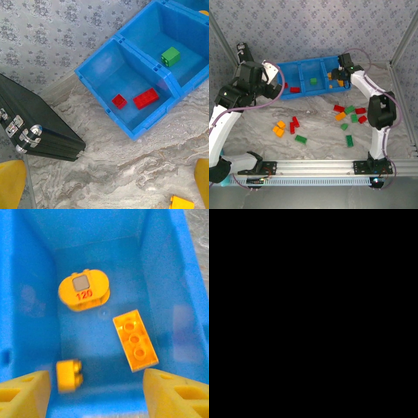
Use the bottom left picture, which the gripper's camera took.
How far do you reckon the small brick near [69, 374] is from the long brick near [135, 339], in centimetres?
About 8.5 centimetres

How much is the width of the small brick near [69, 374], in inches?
About 1.2 inches

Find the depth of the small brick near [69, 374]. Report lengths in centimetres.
About 18.9 centimetres

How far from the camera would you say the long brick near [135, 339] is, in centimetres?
About 19.8 centimetres

